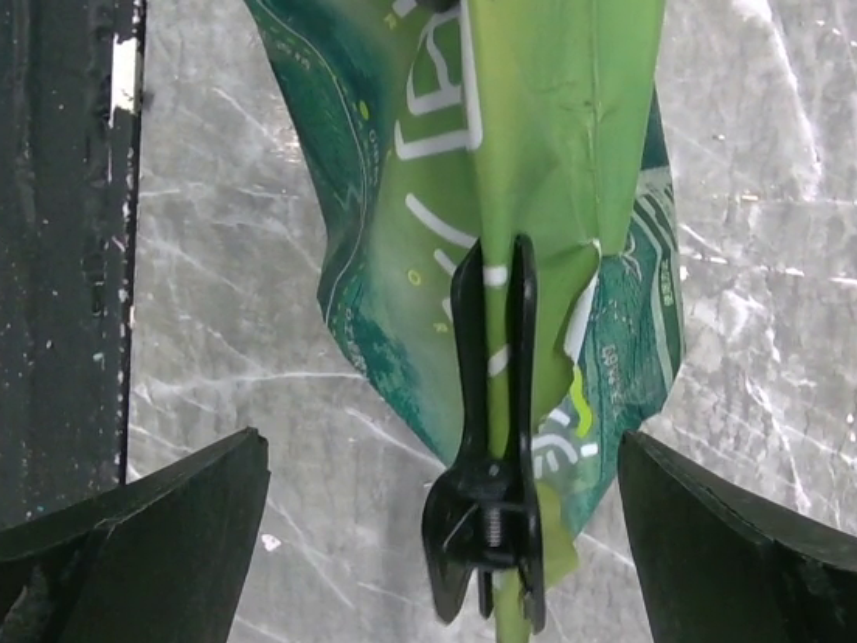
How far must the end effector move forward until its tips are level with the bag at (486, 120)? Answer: ~1.5 centimeters.
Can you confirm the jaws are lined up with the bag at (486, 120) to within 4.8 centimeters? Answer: No.
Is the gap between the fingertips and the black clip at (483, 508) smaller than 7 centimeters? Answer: Yes.
